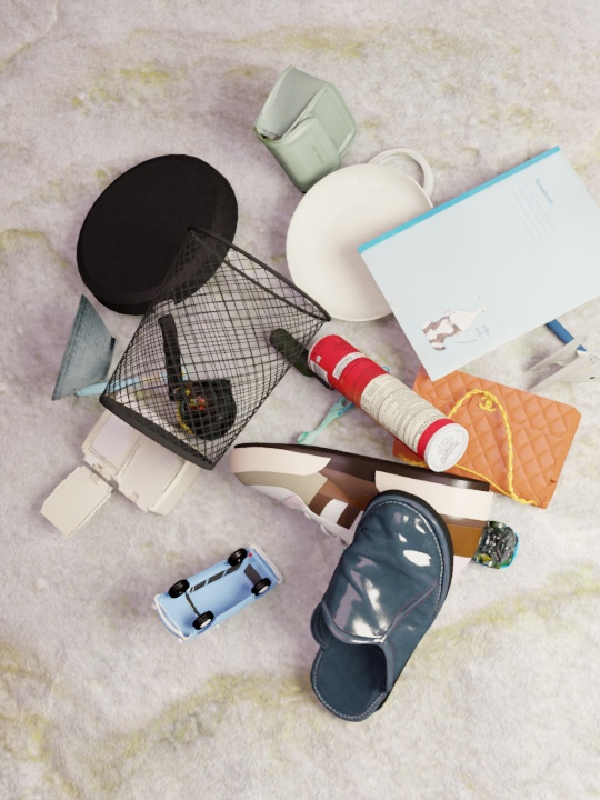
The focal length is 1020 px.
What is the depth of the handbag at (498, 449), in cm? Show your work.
Edges: (413, 384), (573, 440)
Actual size parallel to the image plane ≈ 17.7 cm
Size in the image = √((573 − 413)² + (440 − 384)²) = 170 px
Depth = focal length × actual size ÷ size in the image = 1020 × 17.7 ÷ 170 = 106.2 cm
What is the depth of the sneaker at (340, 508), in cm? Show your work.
Edges: (230, 470), (517, 535)
Actual size parallel to the image plane ≈ 30.5 cm
Size in the image = √((517 − 230)² + (535 − 470)²) = 294 px
Depth = focal length × actual size ÷ size in the image = 1020 × 30.5 ÷ 294 = 105.8 cm
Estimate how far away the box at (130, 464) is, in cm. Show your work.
Edges: (135, 428), (66, 535)
Actual size parallel to the image plane ≈ 15.2 cm
Size in the image = √((135 − 66)² + (535 − 428)²) = 127 px
Depth = focal length × actual size ÷ size in the image = 1020 × 15.2 ÷ 127 = 122.1 cm
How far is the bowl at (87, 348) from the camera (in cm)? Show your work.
Edges: (85, 295), (55, 400)
Actual size parallel to the image plane ≈ 13.5 cm
Size in the image = √((85 − 55)² + (400 − 295)²) = 109 px
Depth = focal length × actual size ÷ size in the image = 1020 × 13.5 ÷ 109 = 126.3 cm
